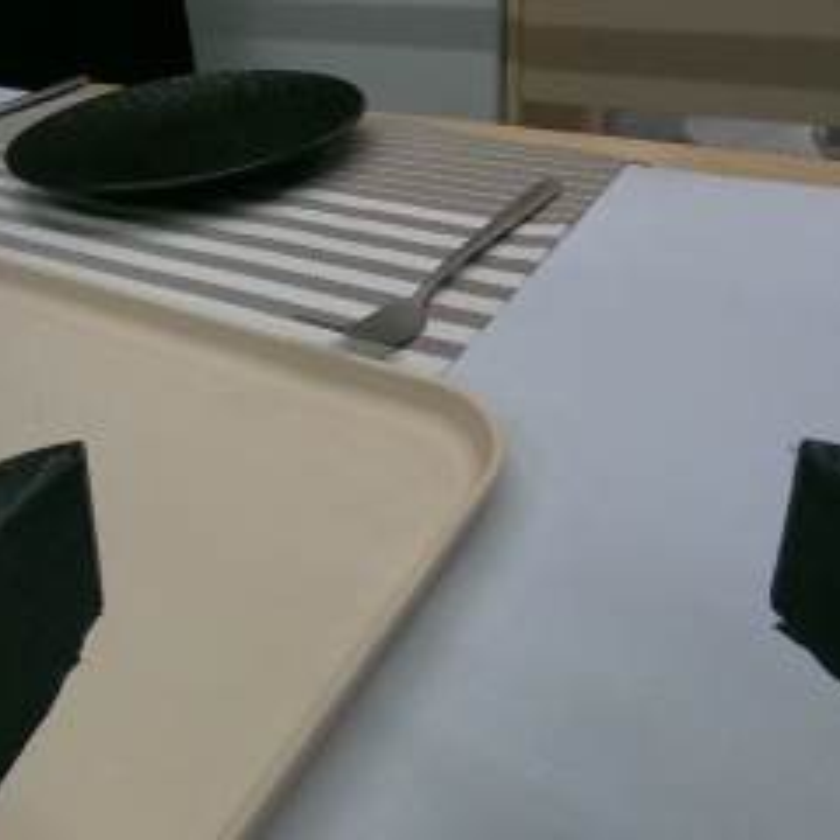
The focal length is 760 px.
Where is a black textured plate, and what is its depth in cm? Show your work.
Position in the image: (183, 131)
Edges: (9, 167), (362, 96)
Size in pixels = √((362 - 9)² + (167 - 96)²) = 360 px
Physical size ≈ 20.1 cm
Distance from the camera = focal length × physical size / size in pixels = 760 × 20.1 / 360 = 42.4 cm
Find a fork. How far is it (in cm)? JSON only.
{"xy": [393, 323], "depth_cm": 28.5}
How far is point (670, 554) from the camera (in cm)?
19.2
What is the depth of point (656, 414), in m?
0.235
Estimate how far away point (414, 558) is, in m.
0.194
